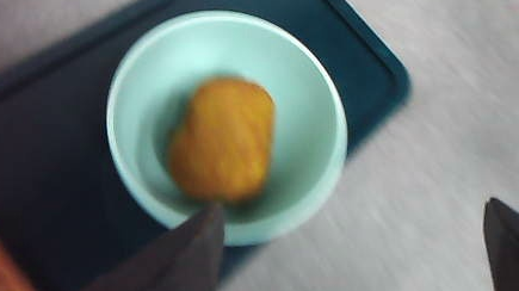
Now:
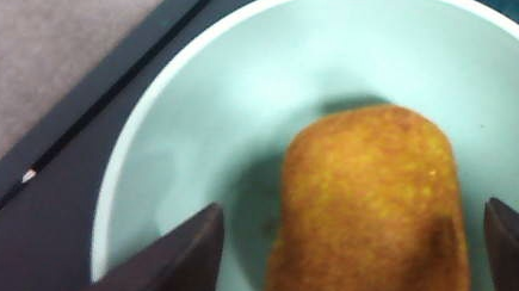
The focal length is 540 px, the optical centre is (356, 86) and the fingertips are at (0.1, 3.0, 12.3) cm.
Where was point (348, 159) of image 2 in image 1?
[227, 98]
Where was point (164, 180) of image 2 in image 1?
[137, 89]
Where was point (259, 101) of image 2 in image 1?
[185, 64]
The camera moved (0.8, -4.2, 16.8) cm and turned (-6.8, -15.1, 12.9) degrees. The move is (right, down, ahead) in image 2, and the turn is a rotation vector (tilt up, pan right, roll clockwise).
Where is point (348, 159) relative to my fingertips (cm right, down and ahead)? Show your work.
Same point in image 1: (227, 98)
Lens distortion: small
Corrected for the turn = (227, 98) rotated by (6.8, 15.1, -12.9) degrees = (369, 47)
Shift in y = 47 - 159 = -112 px
Pixels from centre = 47 - 86 = -39 px
Depth = (focal length · move down - pixels from centre · move ahead) / shift = (540 · (-4.2) - (-39) · 16.8) / (-112) = (-2268 - (-655.2)) / (-112) = -1612.8 / (-112) = 14.4 cm
Right of the camera = (x - centre x) · depth / focal length = (348 - 356) · 14.4 / 540 = -0.2 cm
Down from the camera = (y - centre y) · depth / focal length = (159 - 86) · 14.4 / 540 = 1.9 cm
Offset = (right, down, depth) - fingertips = (-0.2, 1.9, 14.4) - (0.1, 3.0, 12.3) = (-0.3, -1.1, 2.1) cm
Between the fingers? no
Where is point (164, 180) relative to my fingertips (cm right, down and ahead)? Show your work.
Same point in image 1: (137, 89)
Lens distortion: small
Corrected for the turn = (137, 89) rotated by (6.8, 15.1, -12.9) degrees = (287, 57)
Shift in x = 287 - 164 = 123 px
Pixels from centre = 287 - 356 = -69 px
Depth = (focal length · move right - pixels from centre · move ahead) / shift = (540 · 0.8 - (-69) · 16.8) / 123 = (432 - (-1159.2)) / 123 = 1591.2 / 123 = 12.9 cm
Right of the camera = (x - centre x) · depth / focal length = (164 - 356) · 12.9 / 540 = -4.6 cm
Down from the camera = (y - centre y) · depth / focal length = (180 - 86) · 12.9 / 540 = 2.2 cm
Offset = (right, down, depth) - fingertips = (-4.6, 2.2, 12.9) - (0.1, 3.0, 12.3) = (-4.7, -0.8, 0.6) cm
Between the fingers? maybe
